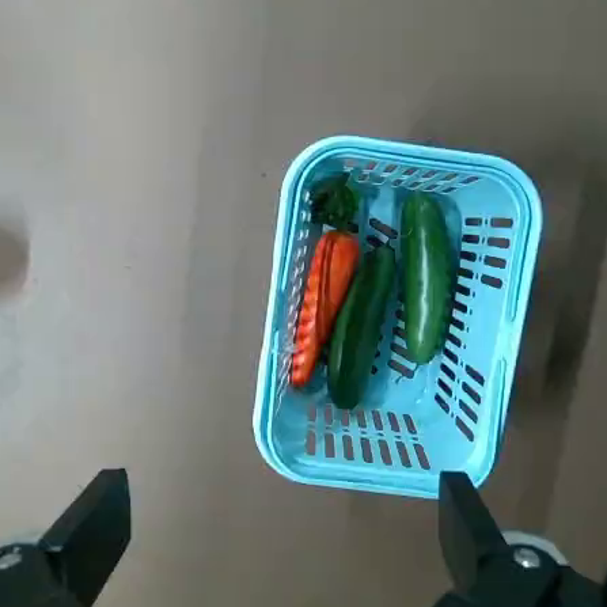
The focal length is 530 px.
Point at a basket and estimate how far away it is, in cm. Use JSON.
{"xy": [428, 418], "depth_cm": 53.3}
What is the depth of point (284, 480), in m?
0.587
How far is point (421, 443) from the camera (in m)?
0.491
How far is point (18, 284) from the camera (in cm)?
55.2
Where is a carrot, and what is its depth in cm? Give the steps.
Position in the image: (334, 258)
Endpoints: (298, 385), (342, 233)
Size in the image = √((342 − 298)² + (385 − 233)²) = 158 px
True size ≈ 16.6 cm
Depth = focal length × true size / size in the image = 530 × 16.6 / 158 = 55.7 cm
